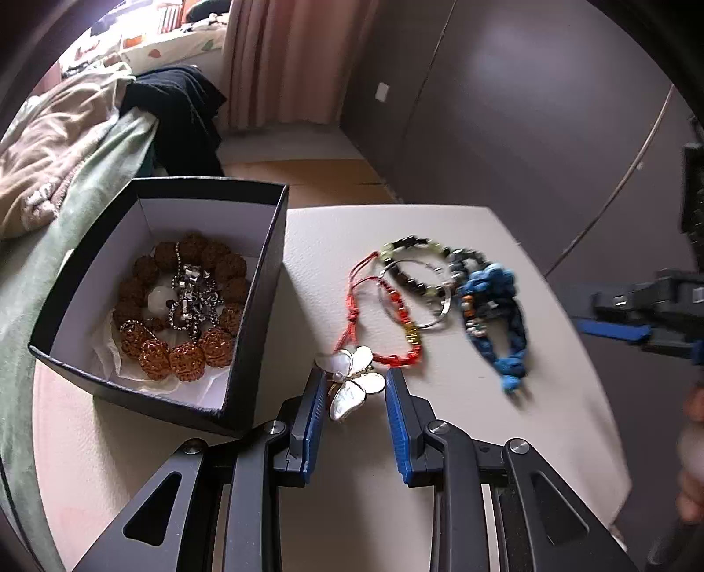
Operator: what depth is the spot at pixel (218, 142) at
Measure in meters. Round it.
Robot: 0.80 m
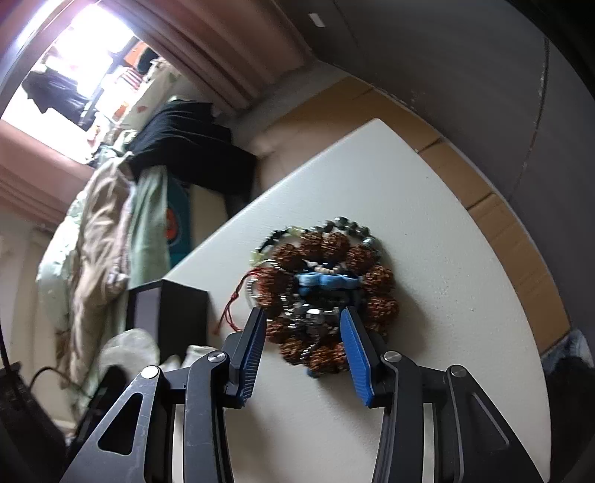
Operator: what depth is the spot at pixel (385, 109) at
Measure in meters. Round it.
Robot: 0.74 m
